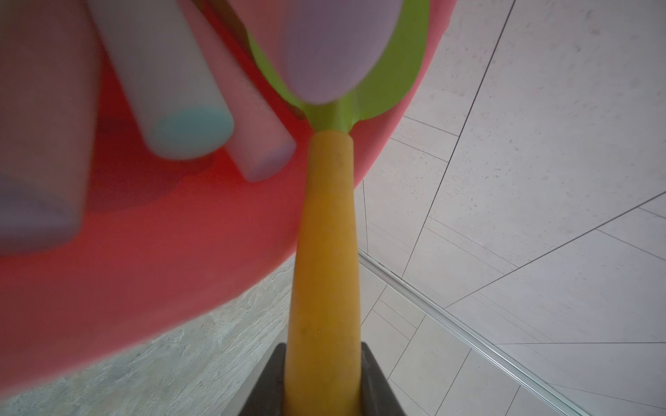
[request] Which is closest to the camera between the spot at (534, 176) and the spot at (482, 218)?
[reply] The spot at (534, 176).
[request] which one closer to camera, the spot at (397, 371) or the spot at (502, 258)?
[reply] The spot at (502, 258).
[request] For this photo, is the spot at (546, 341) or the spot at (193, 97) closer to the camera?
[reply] The spot at (193, 97).
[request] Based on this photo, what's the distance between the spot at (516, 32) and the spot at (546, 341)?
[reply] 47.5 centimeters.
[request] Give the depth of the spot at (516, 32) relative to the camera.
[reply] 14.1 centimeters.
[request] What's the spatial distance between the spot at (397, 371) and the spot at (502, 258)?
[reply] 47.0 centimeters.
